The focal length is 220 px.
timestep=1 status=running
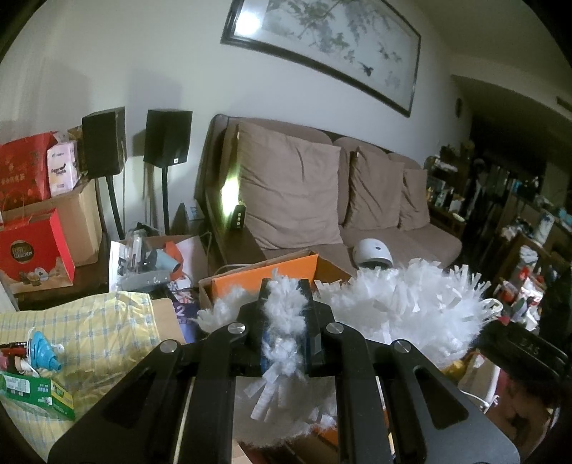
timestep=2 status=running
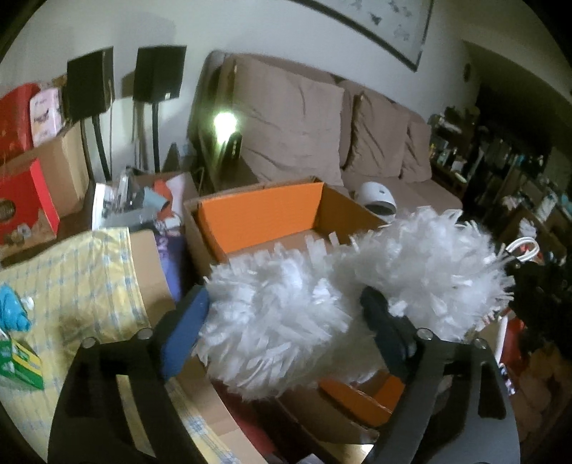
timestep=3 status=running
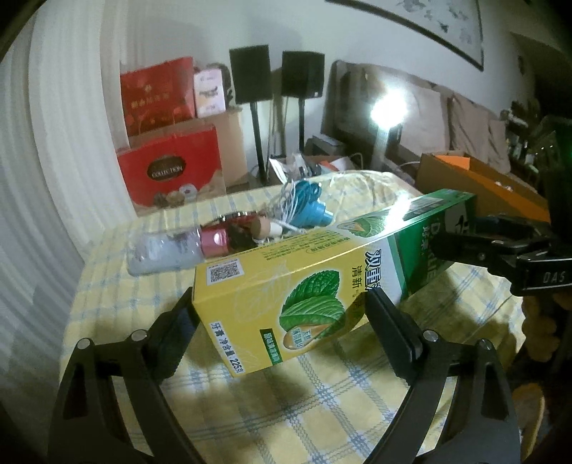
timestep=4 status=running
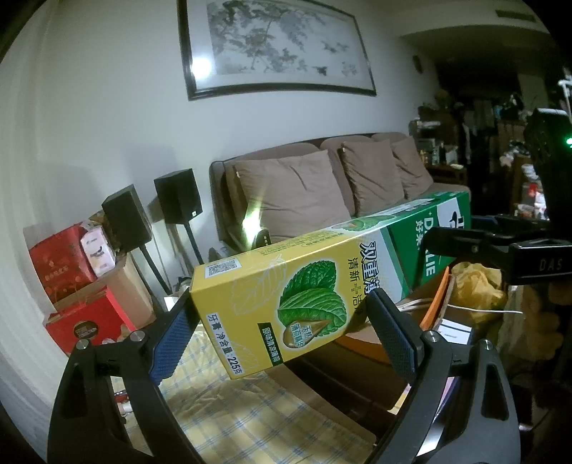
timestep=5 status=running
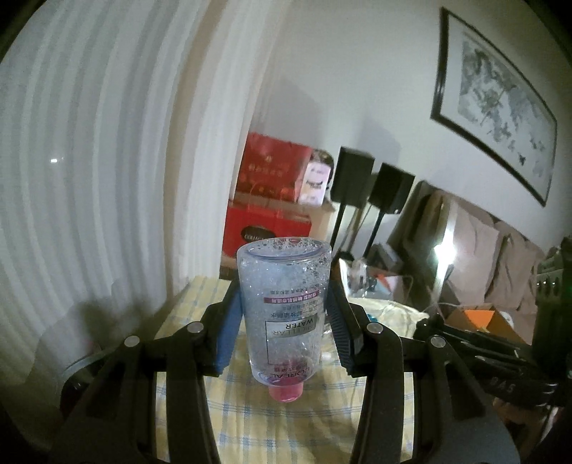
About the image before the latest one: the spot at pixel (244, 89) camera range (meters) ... 1.1
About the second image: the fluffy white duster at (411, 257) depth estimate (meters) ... 0.1
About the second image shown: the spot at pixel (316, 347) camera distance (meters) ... 0.1
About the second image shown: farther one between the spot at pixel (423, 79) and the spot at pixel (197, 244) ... spot at pixel (423, 79)
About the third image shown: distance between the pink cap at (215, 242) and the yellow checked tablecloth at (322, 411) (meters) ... 0.2
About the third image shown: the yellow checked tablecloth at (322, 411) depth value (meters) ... 0.1
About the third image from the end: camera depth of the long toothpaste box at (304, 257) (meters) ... 0.1
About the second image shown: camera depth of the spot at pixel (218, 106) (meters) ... 0.7
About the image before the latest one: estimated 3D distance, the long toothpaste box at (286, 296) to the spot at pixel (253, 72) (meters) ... 1.4
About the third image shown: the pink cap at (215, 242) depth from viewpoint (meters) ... 0.2
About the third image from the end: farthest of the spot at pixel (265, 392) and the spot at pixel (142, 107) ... spot at pixel (142, 107)
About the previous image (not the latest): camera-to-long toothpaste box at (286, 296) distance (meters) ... 0.1
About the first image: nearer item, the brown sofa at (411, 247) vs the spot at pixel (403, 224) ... brown sofa at (411, 247)
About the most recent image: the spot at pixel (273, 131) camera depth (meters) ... 1.0
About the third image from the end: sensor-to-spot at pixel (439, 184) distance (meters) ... 0.4
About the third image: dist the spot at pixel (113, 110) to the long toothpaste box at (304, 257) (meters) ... 0.7
